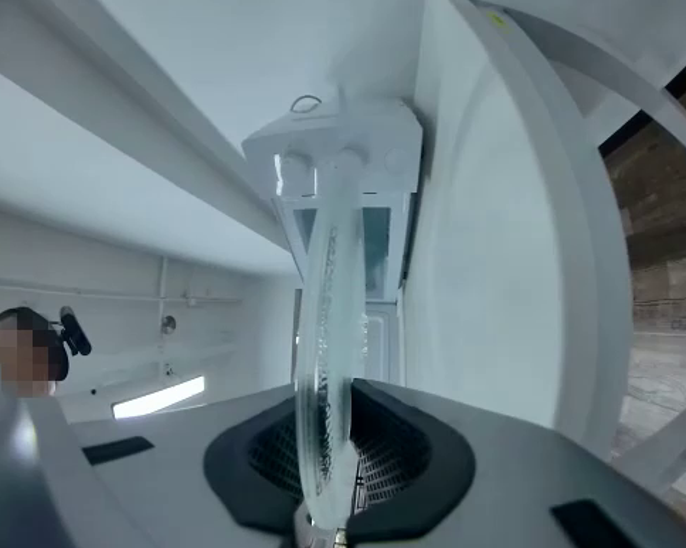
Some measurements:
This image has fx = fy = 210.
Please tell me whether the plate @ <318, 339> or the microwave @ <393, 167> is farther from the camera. the microwave
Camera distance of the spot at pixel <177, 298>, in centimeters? 223.3 centimeters
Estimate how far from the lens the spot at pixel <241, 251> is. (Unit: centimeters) 164.7 centimeters
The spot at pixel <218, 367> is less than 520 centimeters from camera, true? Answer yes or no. yes
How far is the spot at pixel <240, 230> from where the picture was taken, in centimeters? 107.8 centimeters
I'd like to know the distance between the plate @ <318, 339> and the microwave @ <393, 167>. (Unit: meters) 0.253 meters
